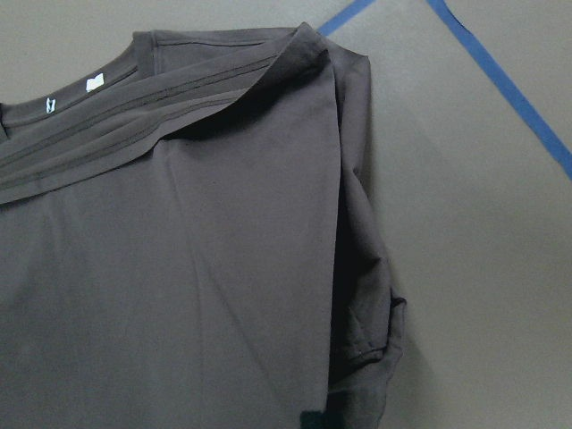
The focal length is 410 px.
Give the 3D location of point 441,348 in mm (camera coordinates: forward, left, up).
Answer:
(272, -102, -89)

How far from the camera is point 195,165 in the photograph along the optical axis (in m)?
0.32

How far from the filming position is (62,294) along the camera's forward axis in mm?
346

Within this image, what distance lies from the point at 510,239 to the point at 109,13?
1.275ft

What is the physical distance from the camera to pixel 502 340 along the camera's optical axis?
262mm

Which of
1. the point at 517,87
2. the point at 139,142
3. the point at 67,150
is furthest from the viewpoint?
the point at 67,150

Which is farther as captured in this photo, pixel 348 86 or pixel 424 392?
pixel 348 86

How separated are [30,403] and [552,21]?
1.582ft

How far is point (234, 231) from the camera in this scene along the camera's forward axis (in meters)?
0.30

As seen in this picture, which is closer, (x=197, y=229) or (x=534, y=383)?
(x=534, y=383)

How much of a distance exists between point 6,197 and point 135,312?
0.18 metres

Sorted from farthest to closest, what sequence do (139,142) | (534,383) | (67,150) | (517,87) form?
(67,150)
(139,142)
(517,87)
(534,383)

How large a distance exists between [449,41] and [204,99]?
0.19 metres

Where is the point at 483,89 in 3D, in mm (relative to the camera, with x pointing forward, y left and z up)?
(283, -135, 85)

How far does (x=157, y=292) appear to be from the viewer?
1.036 ft

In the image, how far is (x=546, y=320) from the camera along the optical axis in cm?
25.7

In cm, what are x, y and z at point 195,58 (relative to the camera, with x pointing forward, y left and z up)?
(34.3, 7.6, 12.8)

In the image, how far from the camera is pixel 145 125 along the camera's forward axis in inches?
13.55

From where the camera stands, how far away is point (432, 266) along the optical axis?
27.9cm

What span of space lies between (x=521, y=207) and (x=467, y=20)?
5.41 inches

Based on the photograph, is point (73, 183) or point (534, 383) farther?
point (73, 183)

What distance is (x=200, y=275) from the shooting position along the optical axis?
0.990 feet

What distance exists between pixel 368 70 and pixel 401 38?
3.2 cm
